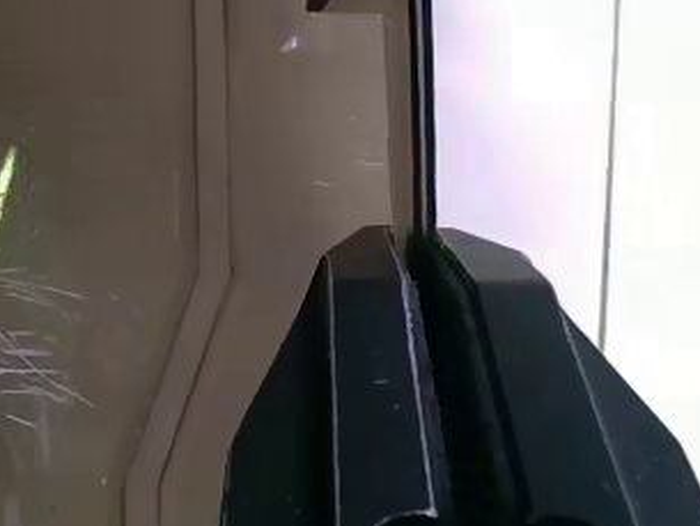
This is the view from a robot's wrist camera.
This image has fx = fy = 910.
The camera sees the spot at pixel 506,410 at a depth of 6.6 cm.
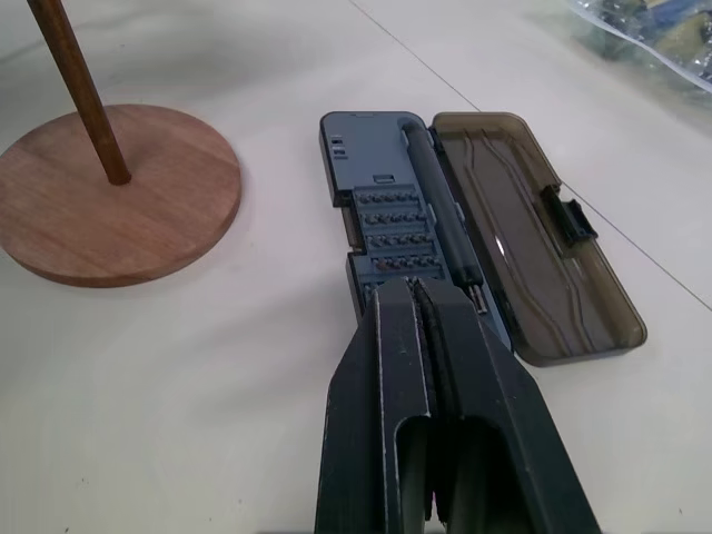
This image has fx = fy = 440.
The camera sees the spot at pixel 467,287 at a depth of 25.0 cm.
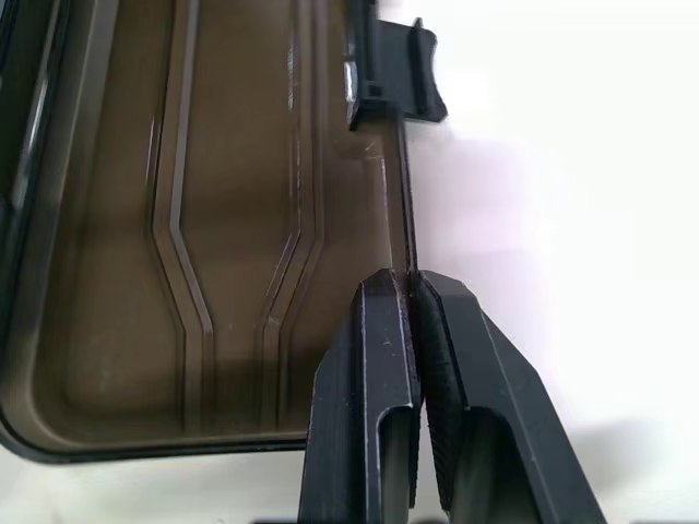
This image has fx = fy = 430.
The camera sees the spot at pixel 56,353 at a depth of 9.4 cm.
